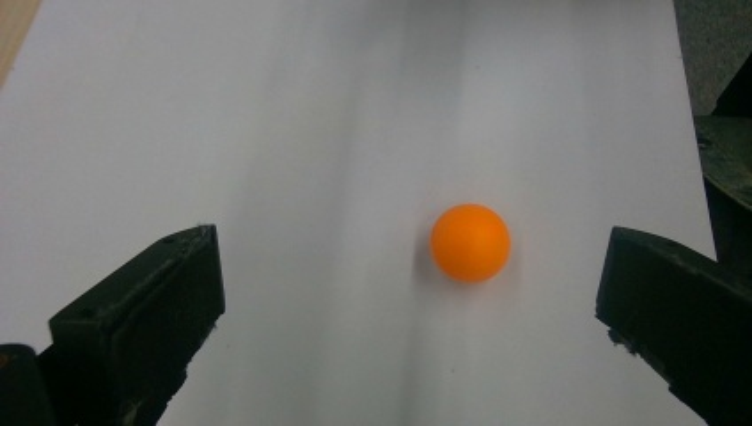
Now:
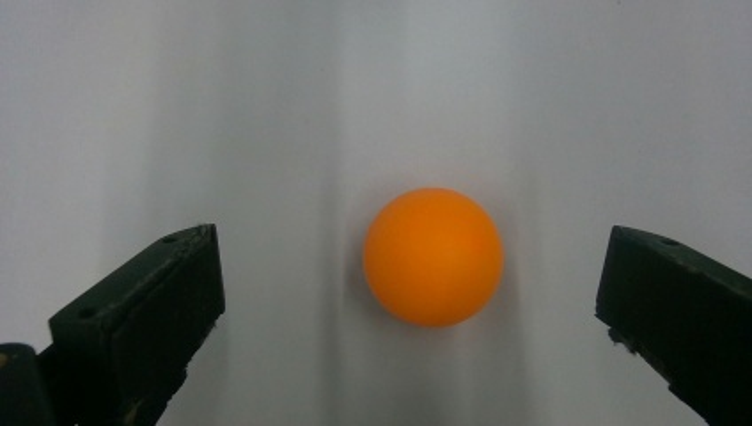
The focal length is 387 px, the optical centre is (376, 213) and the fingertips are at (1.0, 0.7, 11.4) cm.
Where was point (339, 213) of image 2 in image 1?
[407, 221]
